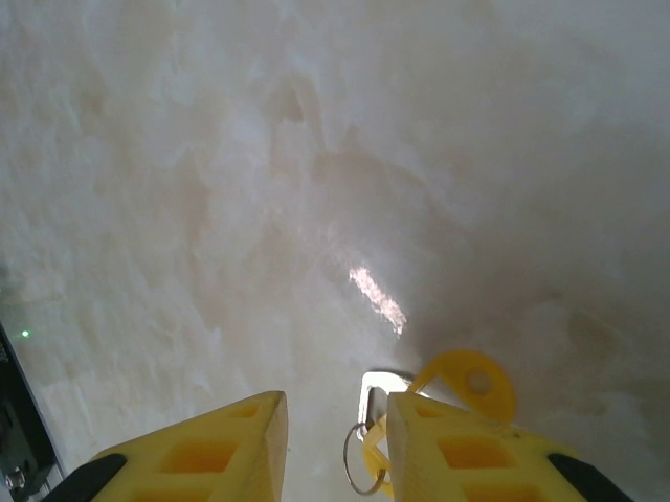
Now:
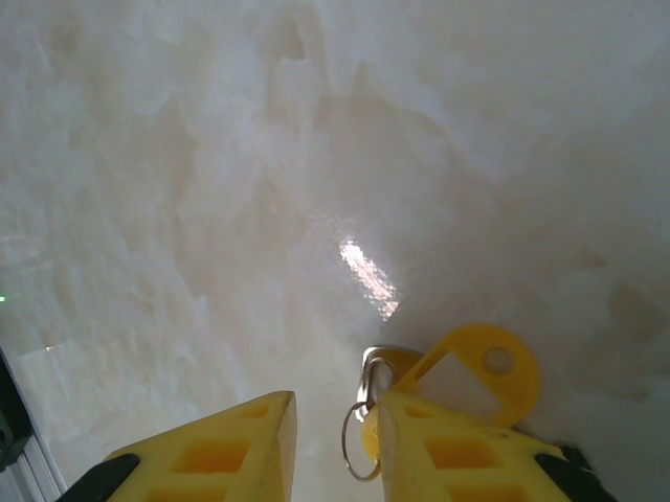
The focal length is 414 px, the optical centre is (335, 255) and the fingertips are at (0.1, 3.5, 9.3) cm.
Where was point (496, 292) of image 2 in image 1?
[474, 321]
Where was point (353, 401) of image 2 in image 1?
[353, 422]
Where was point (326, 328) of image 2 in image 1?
[328, 356]
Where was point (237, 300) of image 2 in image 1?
[248, 332]
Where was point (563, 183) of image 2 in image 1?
[525, 230]
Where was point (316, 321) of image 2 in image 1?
[319, 350]
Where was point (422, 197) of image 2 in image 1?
[407, 239]
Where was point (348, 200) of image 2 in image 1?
[344, 242]
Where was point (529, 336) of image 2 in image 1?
[504, 359]
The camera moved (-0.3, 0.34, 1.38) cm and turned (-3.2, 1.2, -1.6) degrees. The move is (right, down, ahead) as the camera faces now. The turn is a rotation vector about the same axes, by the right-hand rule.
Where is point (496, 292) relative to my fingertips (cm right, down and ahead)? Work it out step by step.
Match in image 1: (474, 321)
Lens distortion: small
Corrected for the turn = (474, 321) rotated by (3.2, -1.2, 1.6) degrees = (462, 301)
Parallax in x = 462 - 496 = -34 px
Pixels from centre = 462 - 335 = 127 px
Depth = (focal length * move right - pixels from centre * move ahead) / parallax = (414 * (-0.3) - 127 * 1.38) / (-34) = (-124.2 - 175.26) / (-34) = -299.46 / (-34) = 8.8 cm
Right of the camera = (x - centre x) * depth / focal length = (496 - 335) * 8.8 / 414 = 3.4 cm
Down from the camera = (y - centre y) * depth / focal length = (292 - 255) * 8.8 / 414 = 0.8 cm
From the fingertips = (right, down, depth) - fingertips = (3.4, 0.8, 8.8) - (0.1, 3.5, 9.3) = (3.3, -2.7, -0.5) cm
Is that point where the fingertips would close? no
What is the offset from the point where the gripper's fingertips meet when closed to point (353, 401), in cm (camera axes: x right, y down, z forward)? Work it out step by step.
Match in image 1: (353, 422)
Lens distortion: small
Corrected for the turn = (353, 422) rotated by (3.2, -1.2, 1.6) degrees = (340, 396)
Parallax in x = 340 - 353 = -13 px
Pixels from centre = 340 - 335 = 5 px
Depth = (focal length * move right - pixels from centre * move ahead) / parallax = (414 * (-0.3) - 5 * 1.38) / (-13) = (-124.2 - 6.9) / (-13) = -131.1 / (-13) = 10.1 cm
Right of the camera = (x - centre x) * depth / focal length = (353 - 335) * 10.1 / 414 = 0.4 cm
Down from the camera = (y - centre y) * depth / focal length = (401 - 255) * 10.1 / 414 = 3.6 cm
From the fingertips = (right, down, depth) - fingertips = (0.4, 3.6, 10.1) - (0.1, 3.5, 9.3) = (0.3, 0.1, 0.8) cm
Is that point where the fingertips would close? maybe
